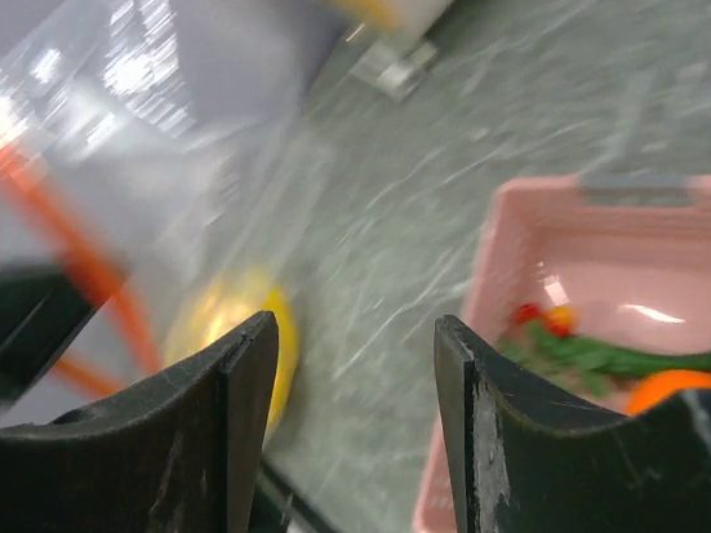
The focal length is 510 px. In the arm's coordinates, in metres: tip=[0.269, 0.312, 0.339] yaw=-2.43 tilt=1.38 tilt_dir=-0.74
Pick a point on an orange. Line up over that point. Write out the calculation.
Orange: at (656, 387)
Spot straight below the gripper: (595, 439)
Error right in the image ~ 0.054 m
Error up in the image ~ 0.023 m
Image right, in the arm's axes = (cos(yaw), sin(yaw)) = (cos(-2.43), sin(-2.43)) = (-0.757, -0.653)
Image up, in the arm's axes = (-sin(yaw), cos(yaw)) = (0.653, -0.757)
Move = error right * image right + error up * image up = 0.054 * (-0.757, -0.653) + 0.023 * (0.653, -0.757) = (-0.026, -0.053) m
Target = tip + move = (0.269, 0.312) + (-0.026, -0.053) = (0.243, 0.259) m
Length of the move = sqrt((-0.026)**2 + (-0.053)**2) = 0.059 m
Lined up to begin with (within 0.02 m)? 0.059 >= 0.02, so no
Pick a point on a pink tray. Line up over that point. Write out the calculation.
Pink tray: at (662, 274)
Spot straight below the gripper: (595, 439)
Error right in the image ~ 0.075 m
Error up in the image ~ 0.123 m
Image right, in the arm's axes = (cos(yaw), sin(yaw)) = (cos(-2.43), sin(-2.43)) = (-0.757, -0.653)
Image up, in the arm's axes = (-sin(yaw), cos(yaw)) = (0.653, -0.757)
Move = error right * image right + error up * image up = 0.075 * (-0.757, -0.653) + 0.123 * (0.653, -0.757) = (0.024, -0.142) m
Target = tip + move = (0.269, 0.312) + (0.024, -0.142) = (0.293, 0.170) m
Length of the move = sqrt(0.024**2 + (-0.142)**2) = 0.144 m
Lined up to begin with (within 0.02 m)? 0.144 >= 0.02, so no
